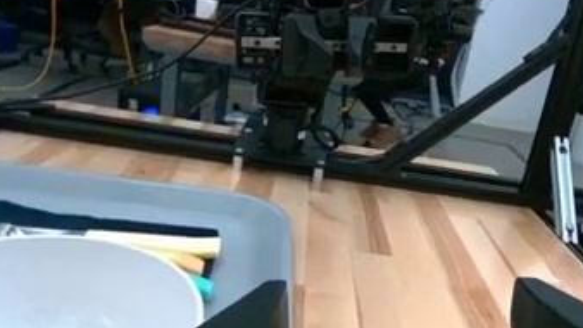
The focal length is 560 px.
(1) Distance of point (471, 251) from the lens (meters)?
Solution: The z-distance from the camera to point (471, 251) is 0.593 m.
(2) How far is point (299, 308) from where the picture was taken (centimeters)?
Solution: From the viewpoint of this photo, point (299, 308) is 44.3 cm away.
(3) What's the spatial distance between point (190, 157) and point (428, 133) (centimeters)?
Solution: The distance from point (190, 157) to point (428, 133) is 31.9 cm.
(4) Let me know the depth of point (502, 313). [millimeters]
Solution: In this image, the depth of point (502, 313) is roughly 472 mm.
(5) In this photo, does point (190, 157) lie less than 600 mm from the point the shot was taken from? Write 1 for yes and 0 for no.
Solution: 0
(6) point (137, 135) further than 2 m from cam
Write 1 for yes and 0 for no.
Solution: 0
